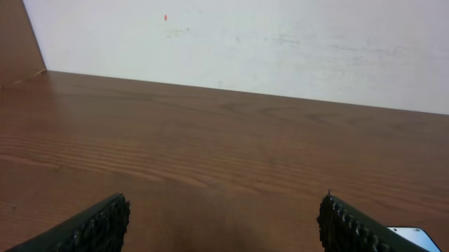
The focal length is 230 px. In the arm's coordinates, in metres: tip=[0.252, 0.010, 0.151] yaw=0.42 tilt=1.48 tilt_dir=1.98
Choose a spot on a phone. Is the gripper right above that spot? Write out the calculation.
Phone: at (414, 234)
Spot straight below the gripper: below the picture
Error right in the picture ≈ 0.247 m
Error up in the picture ≈ 0.103 m
Picture right, in the arm's axes = (cos(yaw), sin(yaw)) = (cos(0.42), sin(0.42)) = (0.913, 0.408)
Picture up, in the arm's axes = (-sin(yaw), cos(yaw)) = (-0.408, 0.913)
Move = error right × picture right + error up × picture up = 0.247 × (0.913, 0.408) + 0.103 × (-0.408, 0.913) = (0.183, 0.195) m
Target = tip + move = (0.252, 0.010) + (0.183, 0.195) = (0.435, 0.205) m
Length of the move = √(0.183² + 0.195²) = 0.267 m
Lined up (within 0.02 m)? 0.267 ≥ 0.02, so no
